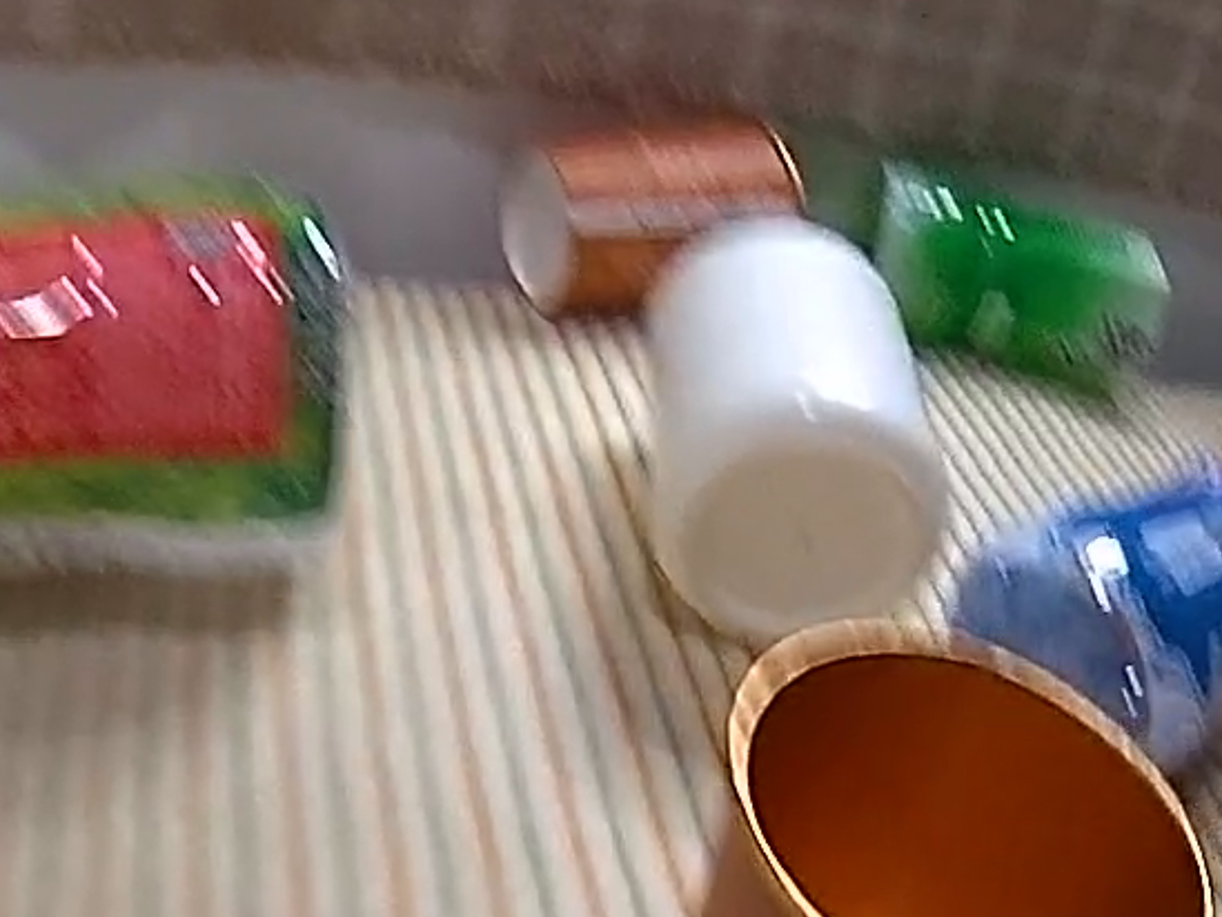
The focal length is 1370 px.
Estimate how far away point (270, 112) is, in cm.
43.4
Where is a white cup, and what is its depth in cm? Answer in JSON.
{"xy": [795, 455], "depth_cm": 28.7}
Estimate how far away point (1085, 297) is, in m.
0.449
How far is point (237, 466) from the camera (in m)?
0.263
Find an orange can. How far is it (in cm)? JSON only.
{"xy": [608, 203], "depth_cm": 40.9}
